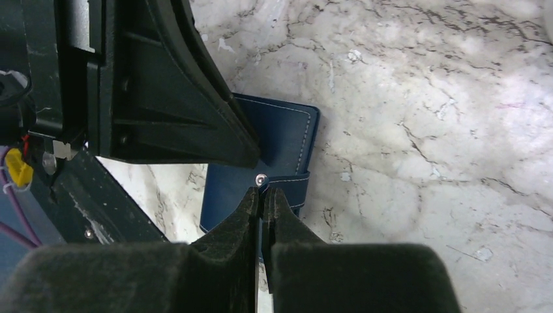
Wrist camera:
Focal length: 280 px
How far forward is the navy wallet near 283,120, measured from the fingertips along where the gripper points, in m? The navy wallet near 283,120 is 0.048 m ahead.
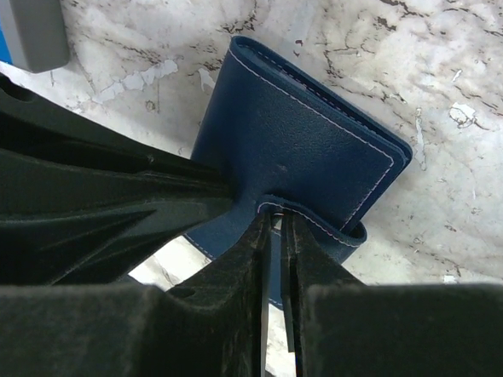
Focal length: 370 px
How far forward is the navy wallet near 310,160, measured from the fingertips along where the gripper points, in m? The navy wallet near 310,160 is 0.010 m ahead.
